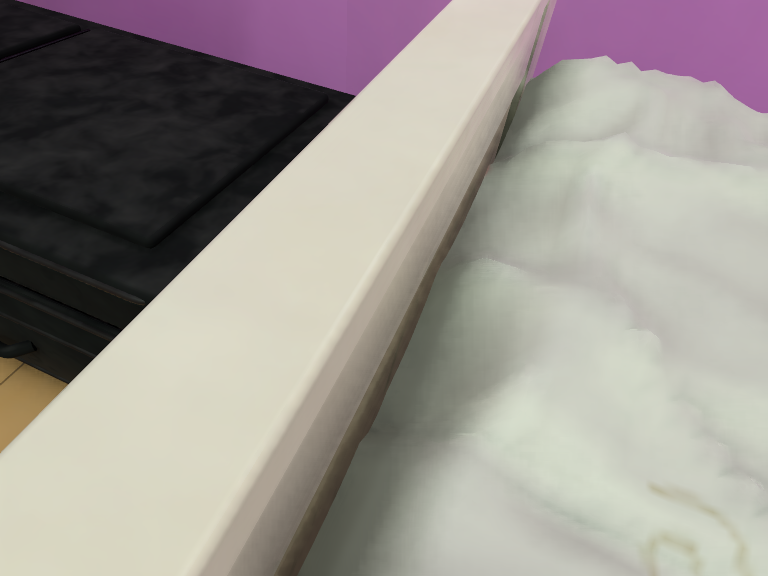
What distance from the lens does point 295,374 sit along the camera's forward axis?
0.098 meters

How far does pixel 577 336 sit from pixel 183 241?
1.293ft

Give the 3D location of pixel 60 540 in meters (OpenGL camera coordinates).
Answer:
(-0.051, -0.040, -0.075)

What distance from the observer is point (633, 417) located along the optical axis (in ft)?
0.552

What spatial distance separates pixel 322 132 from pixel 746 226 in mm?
231

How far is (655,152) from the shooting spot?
0.268 meters

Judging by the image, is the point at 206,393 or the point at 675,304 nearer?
the point at 206,393

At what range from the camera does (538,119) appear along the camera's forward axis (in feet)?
1.090

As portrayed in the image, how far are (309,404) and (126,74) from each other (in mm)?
731

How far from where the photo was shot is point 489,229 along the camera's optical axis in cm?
25.3

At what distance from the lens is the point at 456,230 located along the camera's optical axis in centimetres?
34.6

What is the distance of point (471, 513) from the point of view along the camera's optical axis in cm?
13.8

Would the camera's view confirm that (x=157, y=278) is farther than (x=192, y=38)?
No

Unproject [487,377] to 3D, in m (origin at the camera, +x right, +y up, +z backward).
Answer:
(0.038, -0.033, -0.173)

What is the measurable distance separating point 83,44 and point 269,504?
0.847 metres

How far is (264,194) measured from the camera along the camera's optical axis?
0.135 metres

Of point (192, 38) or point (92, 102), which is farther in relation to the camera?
point (192, 38)

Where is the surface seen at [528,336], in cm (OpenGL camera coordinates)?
(5.5, -1.8, -18.0)

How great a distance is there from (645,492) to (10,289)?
626 mm

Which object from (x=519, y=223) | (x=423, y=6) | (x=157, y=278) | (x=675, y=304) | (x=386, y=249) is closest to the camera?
(x=386, y=249)

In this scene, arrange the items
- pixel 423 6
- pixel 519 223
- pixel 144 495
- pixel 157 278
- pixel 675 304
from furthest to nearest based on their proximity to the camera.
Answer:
pixel 423 6 → pixel 157 278 → pixel 519 223 → pixel 675 304 → pixel 144 495

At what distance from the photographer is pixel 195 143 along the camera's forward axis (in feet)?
1.824
